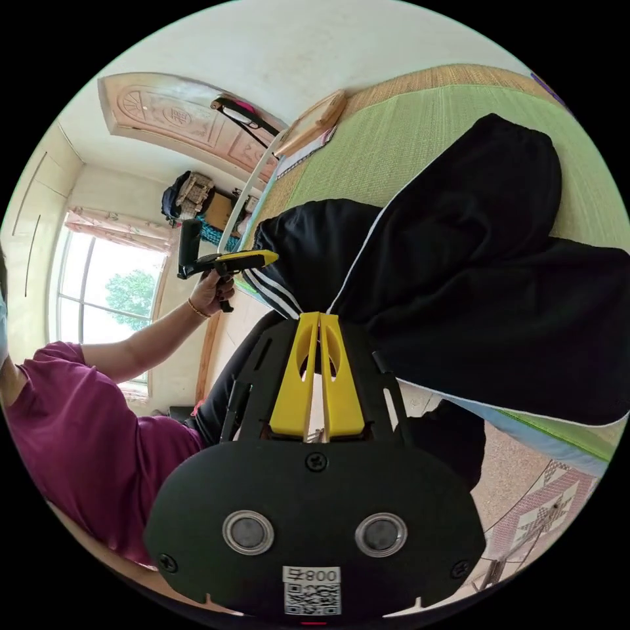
<question>how far apart the point at column 360, row 290 and the point at column 339, row 254
(A) 101 mm
(B) 224 mm
(C) 68 mm
(D) 151 mm</question>
<answer>(A)</answer>
<question>Need depth of the point at column 173, row 237 from the camera.
(A) 2418 mm
(B) 845 mm
(C) 1430 mm
(D) 500 mm</question>
<answer>(A)</answer>
<question>How far off is the point at column 214, row 195 from whoever took this picture?
(A) 195 mm
(B) 2007 mm
(C) 923 mm
(D) 425 mm</question>
<answer>(B)</answer>
<question>Distance of the point at column 339, row 254 from the lens?
(A) 348 mm
(B) 586 mm</question>
<answer>(A)</answer>
<question>Which sits in front relative to the camera, the point at column 360, row 290 or the point at column 450, row 264?
(A) the point at column 360, row 290
(B) the point at column 450, row 264</question>
<answer>(B)</answer>
